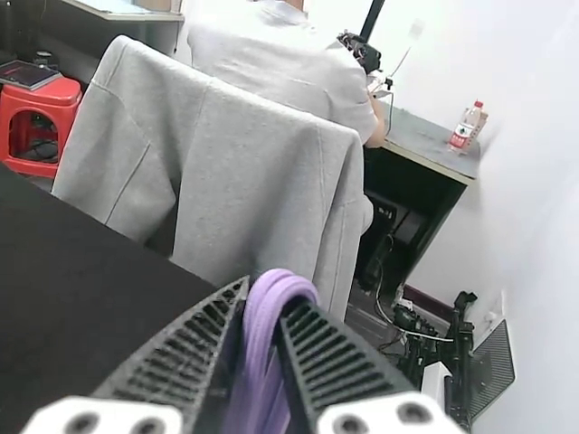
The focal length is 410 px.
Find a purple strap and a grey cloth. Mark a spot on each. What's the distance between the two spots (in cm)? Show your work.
Purple strap: pixel (258, 407), depth ≈ 11.8 cm
Grey cloth: pixel (250, 181), depth ≈ 73.7 cm
Gap in the image plane ≈ 12.5 cm
Depth gap = 73.7 - 11.8 = 61.9 cm
Total distance = √(gap in the image plane² + depth gap²) = √(12.5² + 61.9²) = 63.1 cm
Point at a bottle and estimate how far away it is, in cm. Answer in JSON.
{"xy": [471, 119], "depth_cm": 176.7}
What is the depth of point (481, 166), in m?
1.856
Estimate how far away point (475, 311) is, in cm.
182.2
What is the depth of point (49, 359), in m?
0.448
